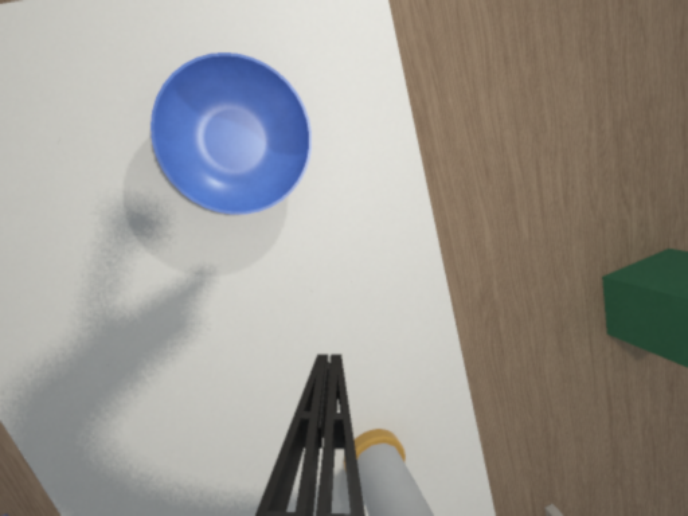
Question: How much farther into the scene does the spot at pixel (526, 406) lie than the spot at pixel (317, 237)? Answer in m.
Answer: 1.232 metres

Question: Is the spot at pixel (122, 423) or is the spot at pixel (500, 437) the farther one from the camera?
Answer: The spot at pixel (500, 437)

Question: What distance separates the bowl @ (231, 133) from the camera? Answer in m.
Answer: 0.412 metres

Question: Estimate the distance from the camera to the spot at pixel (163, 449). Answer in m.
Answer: 0.466 metres

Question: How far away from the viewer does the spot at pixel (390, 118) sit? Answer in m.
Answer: 0.462 metres

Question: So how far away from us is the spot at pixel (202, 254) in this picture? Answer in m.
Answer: 0.433 metres

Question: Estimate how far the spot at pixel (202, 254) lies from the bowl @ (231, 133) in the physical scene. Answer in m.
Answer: 0.140 metres

